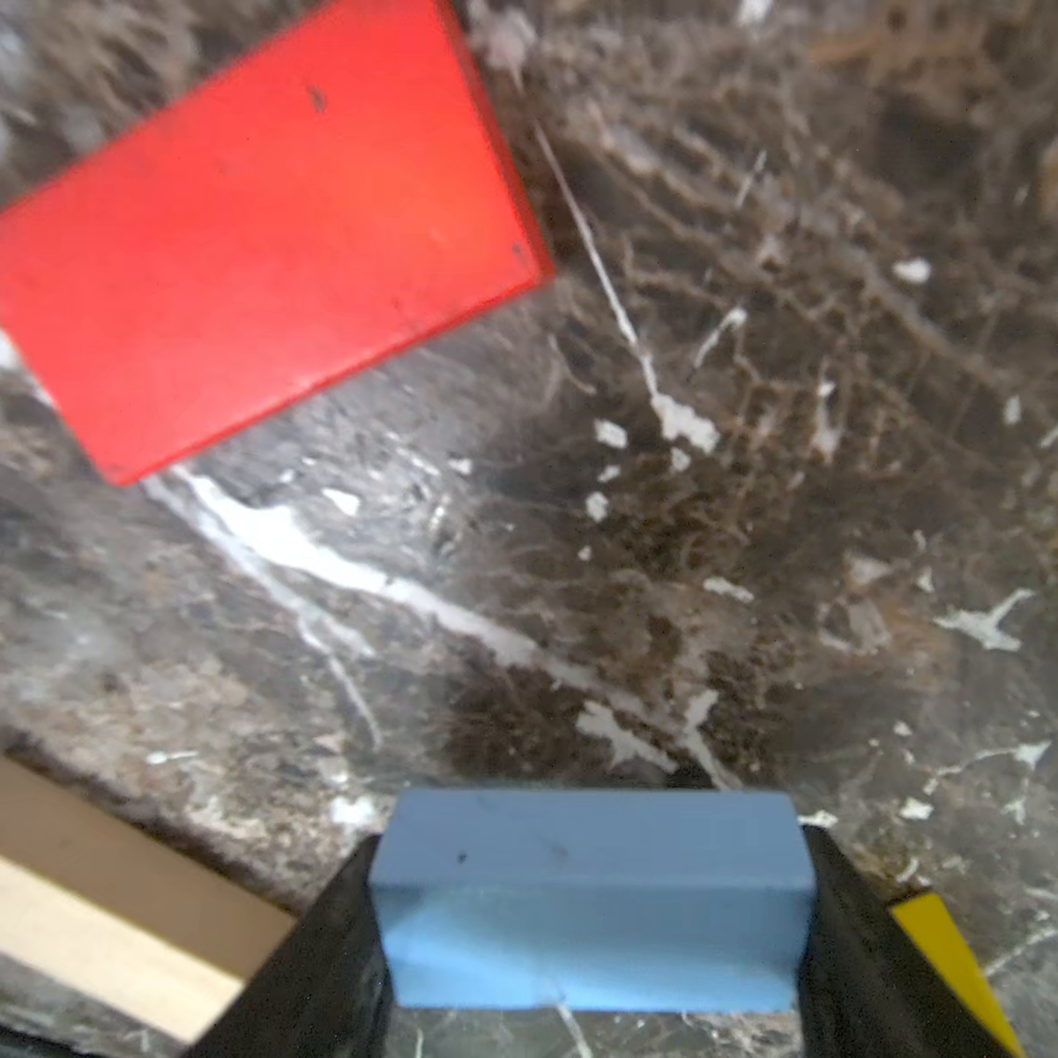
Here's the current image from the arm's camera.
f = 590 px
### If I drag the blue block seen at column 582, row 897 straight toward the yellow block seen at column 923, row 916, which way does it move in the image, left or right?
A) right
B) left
A

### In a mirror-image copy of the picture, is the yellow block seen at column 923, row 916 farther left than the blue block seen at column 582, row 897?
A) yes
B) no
A

